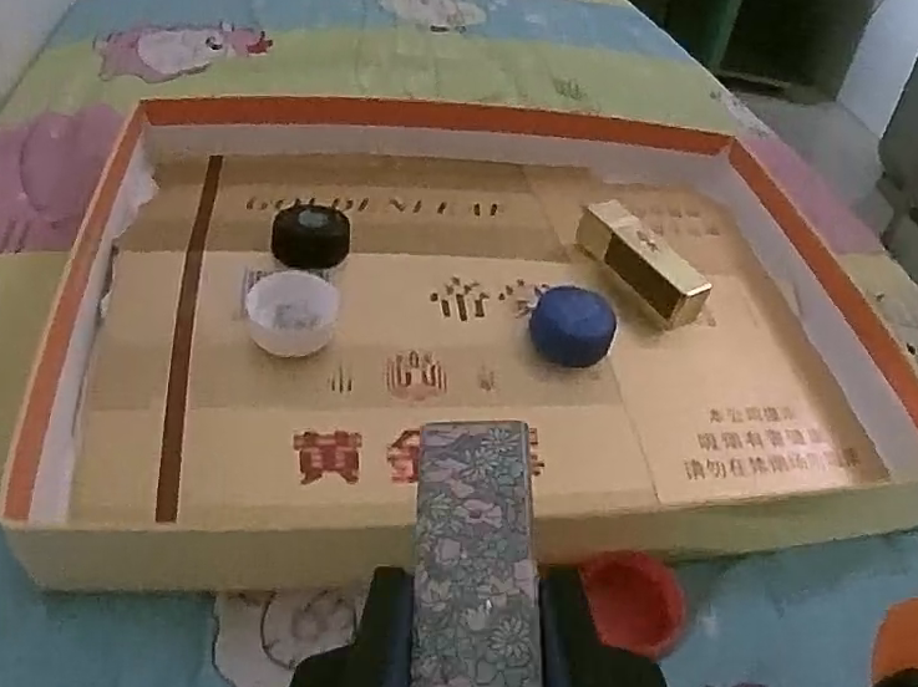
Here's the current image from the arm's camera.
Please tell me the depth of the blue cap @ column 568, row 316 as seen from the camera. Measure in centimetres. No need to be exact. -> Roughly 26 centimetres.
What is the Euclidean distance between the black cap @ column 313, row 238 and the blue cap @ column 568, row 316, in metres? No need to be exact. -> Roughly 0.10 metres.
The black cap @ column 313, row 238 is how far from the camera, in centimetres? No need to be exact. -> Roughly 27 centimetres.
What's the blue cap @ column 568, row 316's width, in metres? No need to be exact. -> Roughly 0.03 metres.
